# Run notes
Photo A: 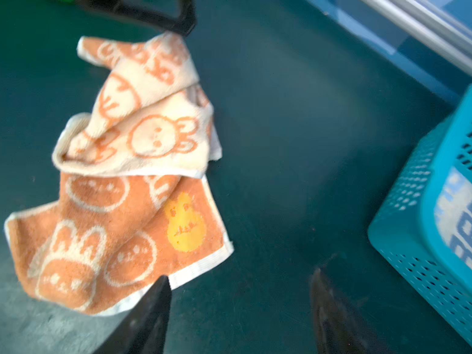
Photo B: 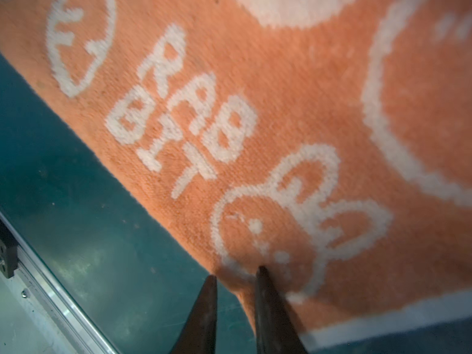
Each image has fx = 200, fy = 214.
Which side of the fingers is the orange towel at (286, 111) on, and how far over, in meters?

0.020 right

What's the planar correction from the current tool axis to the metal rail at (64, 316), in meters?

0.186 left and 0.154 down

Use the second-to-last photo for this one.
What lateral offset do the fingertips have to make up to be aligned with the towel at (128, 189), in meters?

0.096 left

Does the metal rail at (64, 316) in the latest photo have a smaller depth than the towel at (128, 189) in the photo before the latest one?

no

